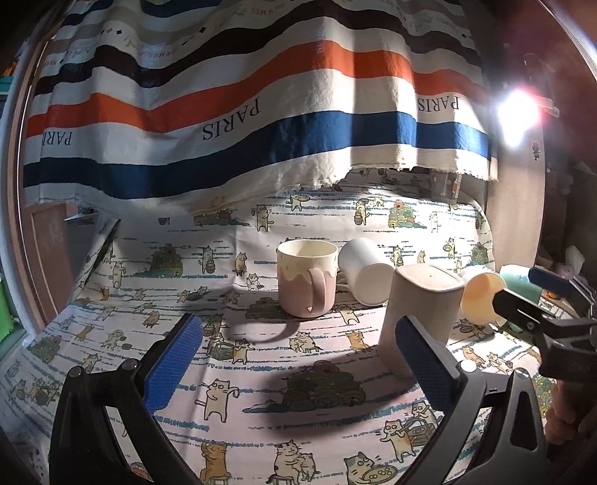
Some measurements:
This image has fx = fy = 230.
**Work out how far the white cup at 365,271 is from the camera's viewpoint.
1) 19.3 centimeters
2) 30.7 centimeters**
2

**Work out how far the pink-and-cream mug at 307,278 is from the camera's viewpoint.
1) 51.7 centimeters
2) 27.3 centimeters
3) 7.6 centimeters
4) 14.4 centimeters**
2

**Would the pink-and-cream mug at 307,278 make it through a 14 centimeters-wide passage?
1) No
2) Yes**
2

